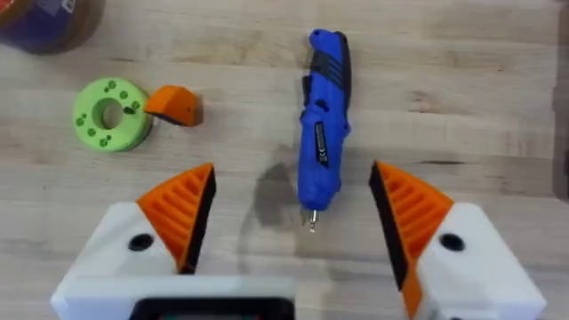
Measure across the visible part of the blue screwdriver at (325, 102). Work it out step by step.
Actual size ~ 20.1 cm
Opposite edges: (321, 211), (329, 31)
Apparent size = sqrt((329 - 321)**2 + (211 - 31)**2) = 180 px
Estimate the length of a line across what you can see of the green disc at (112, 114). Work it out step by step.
Actual size ~ 8.8 cm
Opposite edges: (112, 77), (112, 151)
Apparent size = 151 - 77 = 74 px
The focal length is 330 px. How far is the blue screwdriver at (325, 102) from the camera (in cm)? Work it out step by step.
Depth = focal length * actual size / apparent size = 330 * 20.1 / 180 = 36.9 cm
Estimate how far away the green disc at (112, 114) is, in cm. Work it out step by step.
Depth = focal length * actual size / apparent size = 330 * 8.8 / 74 = 39.2 cm
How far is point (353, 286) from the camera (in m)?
0.379
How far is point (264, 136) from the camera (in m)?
0.394
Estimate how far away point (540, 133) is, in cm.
38.4
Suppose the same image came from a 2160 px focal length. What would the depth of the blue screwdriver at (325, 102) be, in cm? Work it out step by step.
Depth = focal length * actual size / apparent size = 2160 * 20.1 / 180 = 241.2 cm
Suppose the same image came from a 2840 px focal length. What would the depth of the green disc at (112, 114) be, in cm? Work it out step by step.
Depth = focal length * actual size / apparent size = 2840 * 8.8 / 74 = 337.7 cm
